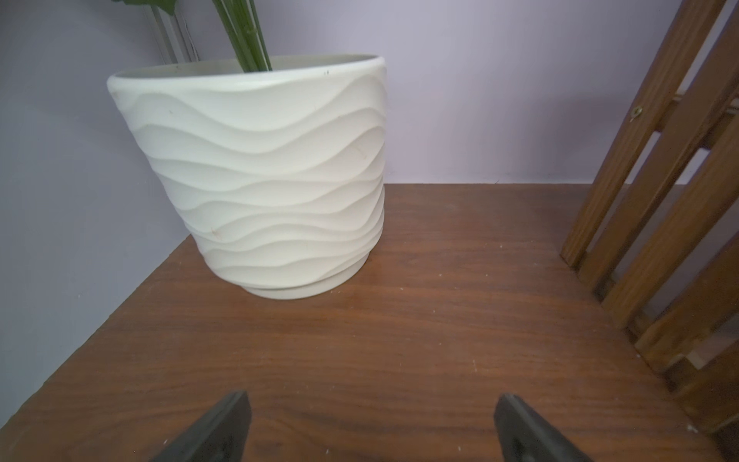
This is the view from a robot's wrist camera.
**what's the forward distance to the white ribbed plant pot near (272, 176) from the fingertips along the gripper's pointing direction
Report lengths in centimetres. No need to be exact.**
about 12 cm

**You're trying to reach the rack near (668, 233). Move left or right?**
right

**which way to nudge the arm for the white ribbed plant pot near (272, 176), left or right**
left

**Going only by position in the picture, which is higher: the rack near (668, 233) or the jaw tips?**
the rack near (668, 233)

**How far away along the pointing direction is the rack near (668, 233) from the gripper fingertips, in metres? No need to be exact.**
about 0.11 m

